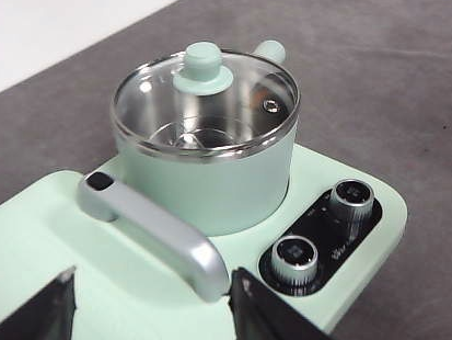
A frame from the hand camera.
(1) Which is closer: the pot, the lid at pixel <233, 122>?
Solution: the pot
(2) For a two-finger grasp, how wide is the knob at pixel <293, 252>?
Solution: 1.2 inches
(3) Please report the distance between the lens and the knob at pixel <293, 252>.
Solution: 14.6 inches
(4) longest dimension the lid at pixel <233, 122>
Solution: 6.1 inches
